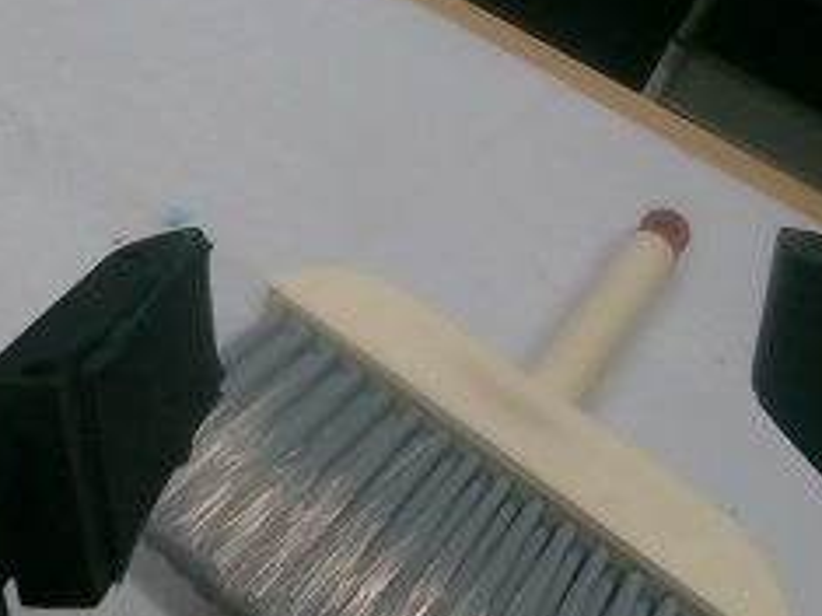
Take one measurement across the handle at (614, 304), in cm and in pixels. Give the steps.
Actual size ~ 2.1 cm
Edges: (592, 287), (637, 321)
Size in pixels = sqrt((637 - 592)**2 + (321 - 287)**2) = 56 px
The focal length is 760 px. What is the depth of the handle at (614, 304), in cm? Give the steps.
Distance from the camera = focal length * actual size / size in pixels = 760 * 2.1 / 56 = 28.5 cm
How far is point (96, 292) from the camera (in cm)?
8.0
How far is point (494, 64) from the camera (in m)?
0.442
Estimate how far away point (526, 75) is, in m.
0.443
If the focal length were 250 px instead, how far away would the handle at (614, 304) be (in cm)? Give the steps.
Distance from the camera = focal length * actual size / size in pixels = 250 * 2.1 / 56 = 9.4 cm
